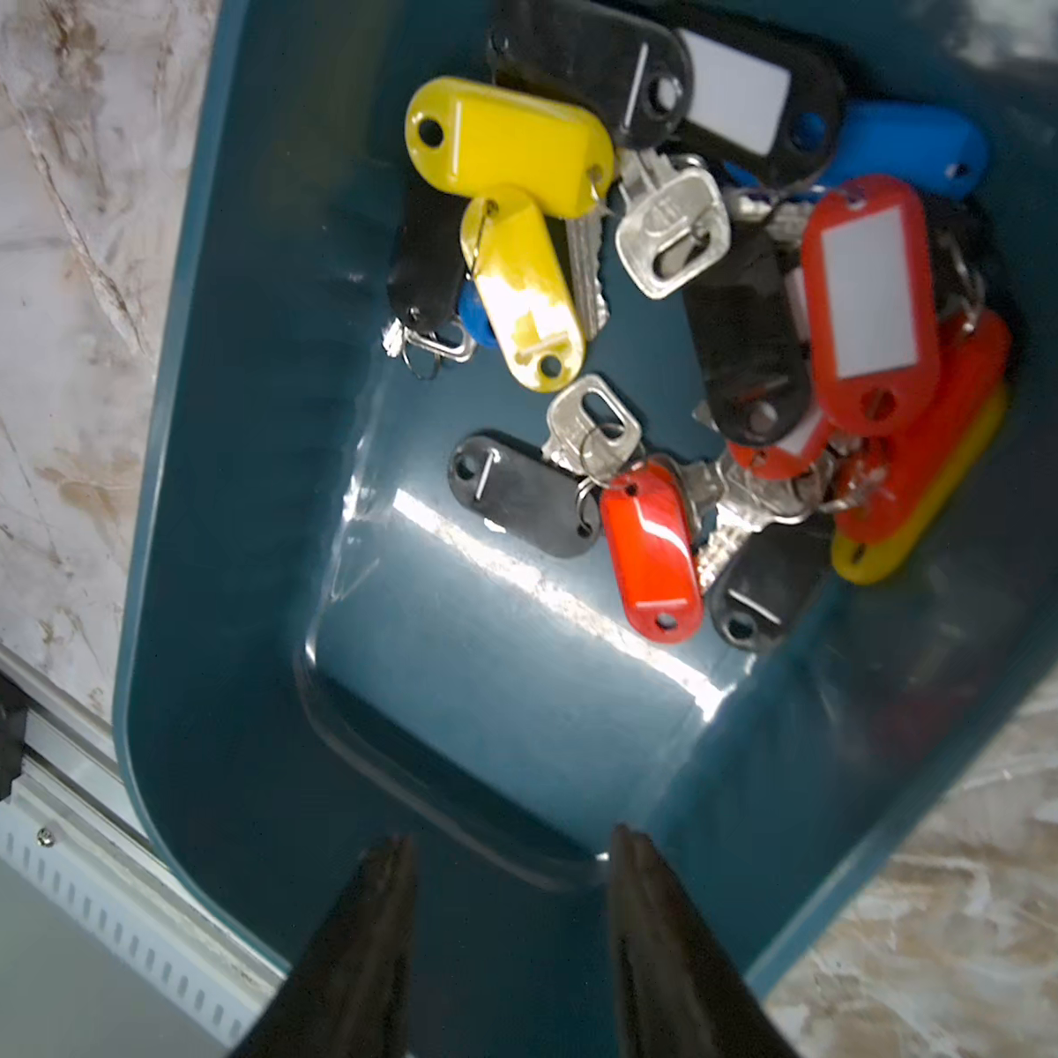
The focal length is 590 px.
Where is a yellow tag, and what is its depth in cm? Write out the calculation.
Pixel: (488, 137)
Edges: (404, 124), (612, 171)
Size in the image = √((612 - 404)² + (171 - 124)²) = 213 px
Real size ≈ 4.9 cm
Depth = focal length × real size / size in the image = 590 × 4.9 / 213 = 13.6 cm
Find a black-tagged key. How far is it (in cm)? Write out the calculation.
Pixel: (505, 487)
Edges: (451, 460), (599, 533)
Size in the image = √((599 - 451)² + (533 - 460)²) = 165 px
Real size ≈ 4.9 cm
Depth = focal length × real size / size in the image = 590 × 4.9 / 165 = 17.5 cm
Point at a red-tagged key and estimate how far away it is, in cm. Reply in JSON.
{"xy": [864, 240], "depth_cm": 11.8}
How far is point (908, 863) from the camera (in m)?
0.169
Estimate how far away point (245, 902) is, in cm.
17.2
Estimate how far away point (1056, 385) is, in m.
0.103
